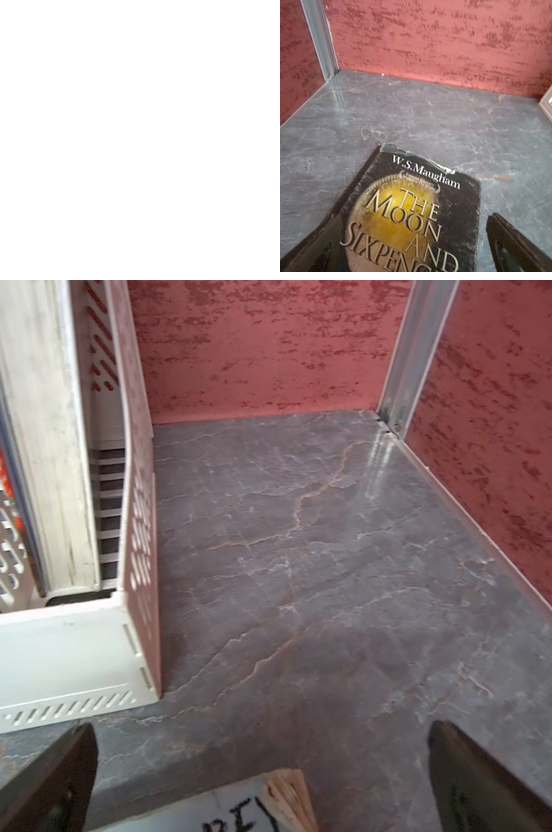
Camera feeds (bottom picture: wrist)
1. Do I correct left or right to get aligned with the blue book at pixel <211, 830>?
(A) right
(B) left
B
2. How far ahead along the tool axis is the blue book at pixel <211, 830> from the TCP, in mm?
12 millimetres
